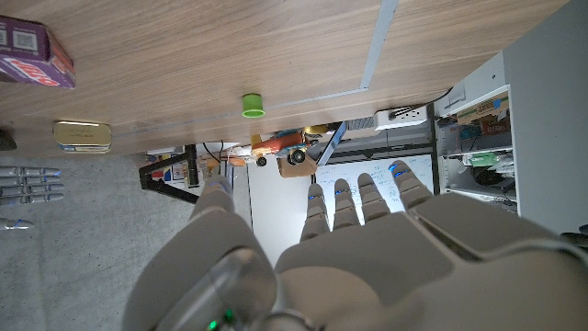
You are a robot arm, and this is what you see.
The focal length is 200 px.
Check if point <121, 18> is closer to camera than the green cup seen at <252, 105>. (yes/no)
Yes
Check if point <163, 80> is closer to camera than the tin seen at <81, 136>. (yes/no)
Yes
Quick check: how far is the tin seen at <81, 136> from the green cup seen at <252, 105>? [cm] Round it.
It's about 42 cm.
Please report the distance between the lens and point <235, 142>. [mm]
Maybe 1056 mm.
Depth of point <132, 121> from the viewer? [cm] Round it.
Close to 51 cm.
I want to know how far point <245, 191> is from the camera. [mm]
The camera is 2713 mm from point <245, 191>.
